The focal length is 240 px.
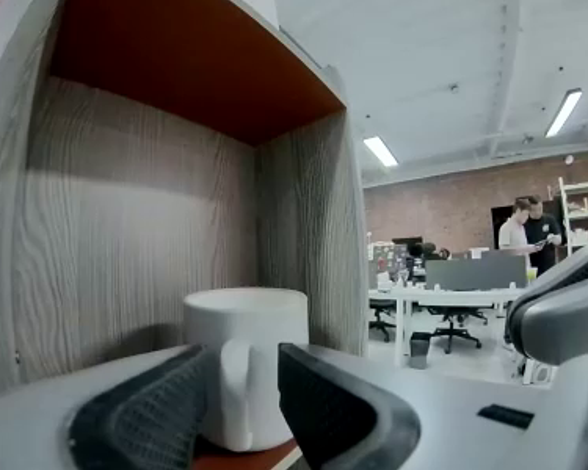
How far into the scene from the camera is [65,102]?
0.113 meters

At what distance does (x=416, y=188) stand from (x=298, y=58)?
15.563 feet

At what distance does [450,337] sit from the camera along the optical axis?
2.570 m

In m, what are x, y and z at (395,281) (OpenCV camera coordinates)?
(0.988, 0.441, 2.267)

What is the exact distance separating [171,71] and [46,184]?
12.8 cm

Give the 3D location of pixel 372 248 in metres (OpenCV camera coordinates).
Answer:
(0.756, 0.128, 2.303)

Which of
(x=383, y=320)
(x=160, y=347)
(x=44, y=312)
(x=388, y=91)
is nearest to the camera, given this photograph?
(x=44, y=312)

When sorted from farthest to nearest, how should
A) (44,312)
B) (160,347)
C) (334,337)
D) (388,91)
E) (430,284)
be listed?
(388,91), (430,284), (334,337), (160,347), (44,312)

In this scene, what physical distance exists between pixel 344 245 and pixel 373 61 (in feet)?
8.432

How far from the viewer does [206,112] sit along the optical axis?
0.680 ft

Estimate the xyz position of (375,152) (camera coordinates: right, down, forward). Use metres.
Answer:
(1.183, -1.151, 3.291)

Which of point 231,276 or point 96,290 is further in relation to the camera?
point 231,276

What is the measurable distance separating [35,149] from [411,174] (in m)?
4.838

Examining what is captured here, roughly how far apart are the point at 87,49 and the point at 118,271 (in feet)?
0.557

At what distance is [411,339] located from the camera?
222.6cm

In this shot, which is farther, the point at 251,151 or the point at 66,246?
the point at 251,151

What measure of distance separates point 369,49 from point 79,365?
2.646 m

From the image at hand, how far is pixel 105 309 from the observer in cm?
13.9

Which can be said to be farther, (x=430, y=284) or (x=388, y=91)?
(x=388, y=91)

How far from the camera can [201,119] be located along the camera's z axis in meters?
0.219

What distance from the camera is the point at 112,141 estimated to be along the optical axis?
14.8 cm

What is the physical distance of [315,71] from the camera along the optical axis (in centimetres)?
17.9

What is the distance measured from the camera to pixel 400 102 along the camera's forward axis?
8.716ft
